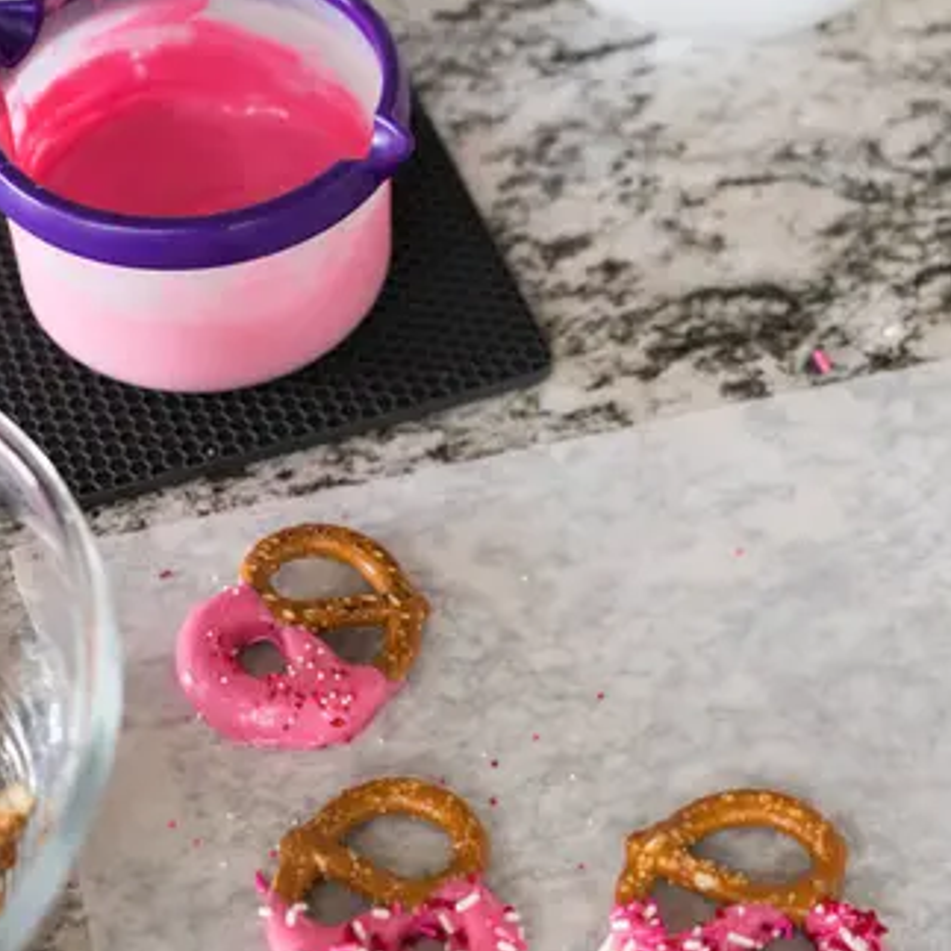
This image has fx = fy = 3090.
The pink melted chocolate near x=186, y=119 sits 83.6 centimeters from the camera.
The black silicone mat sits 81.5 centimeters from the camera.
Point x=931, y=266 sits 85.8 centimeters from the camera.
Point x=172, y=30 sits 84.0 centimeters from the camera.
Point x=522, y=1 sits 94.1 centimeters from the camera.
Point x=949, y=928 sits 72.0 centimeters from the camera.
